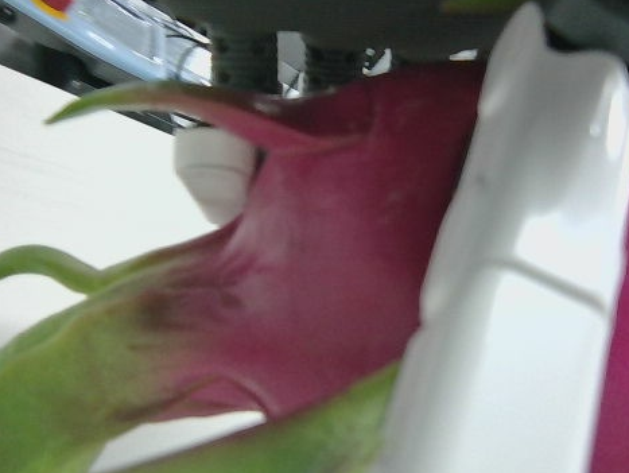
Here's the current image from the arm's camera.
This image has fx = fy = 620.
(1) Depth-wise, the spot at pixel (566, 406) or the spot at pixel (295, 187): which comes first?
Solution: the spot at pixel (566, 406)
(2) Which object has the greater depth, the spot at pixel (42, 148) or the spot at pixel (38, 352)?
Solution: the spot at pixel (42, 148)
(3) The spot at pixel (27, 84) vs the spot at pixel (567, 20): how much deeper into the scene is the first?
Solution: 15.6in
